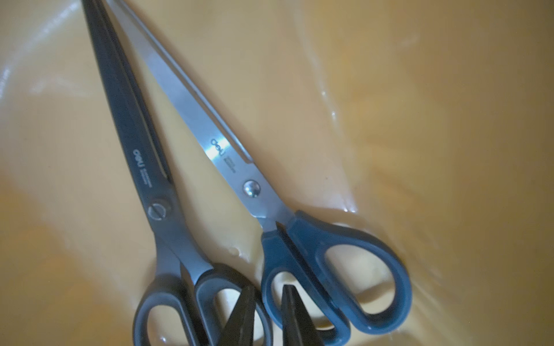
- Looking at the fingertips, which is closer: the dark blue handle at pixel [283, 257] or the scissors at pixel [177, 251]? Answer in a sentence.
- The dark blue handle is nearest.
